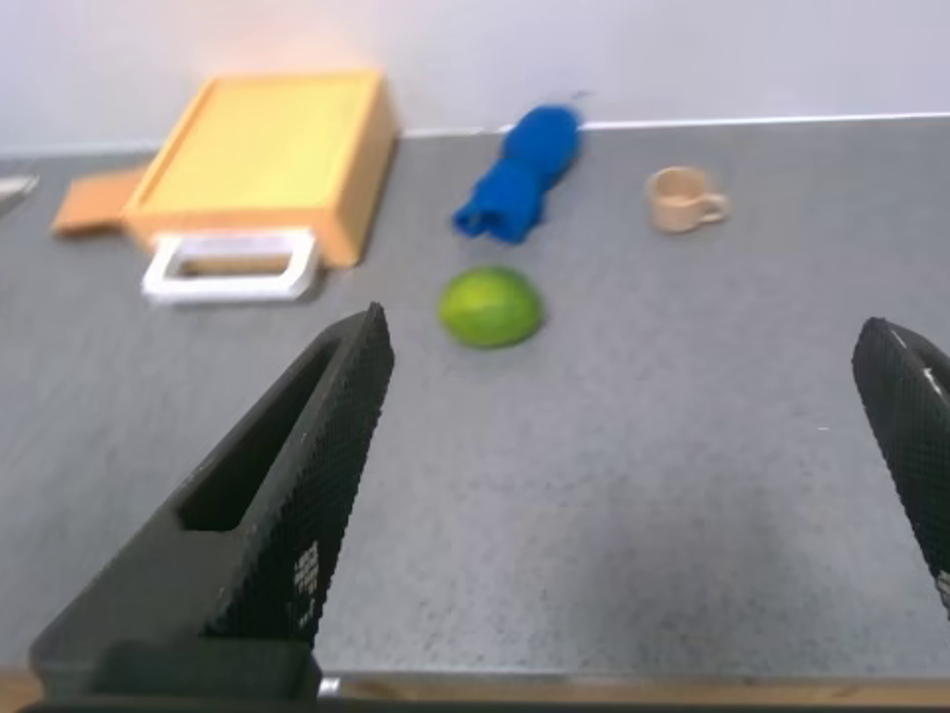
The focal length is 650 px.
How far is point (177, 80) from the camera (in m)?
0.682
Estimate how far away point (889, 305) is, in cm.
54.9
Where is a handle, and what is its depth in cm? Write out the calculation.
Position in the image: (171, 288)
Edges: (148, 269), (316, 263)
Size in the image = √((316 − 148)² + (269 − 263)²) = 168 px
True size ≈ 15.3 cm
Distance = focal length × true size ÷ size in the image = 650 × 15.3 ÷ 168 = 59.2 cm
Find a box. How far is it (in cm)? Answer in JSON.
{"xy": [272, 159], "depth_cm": 60.0}
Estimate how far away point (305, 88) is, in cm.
66.3
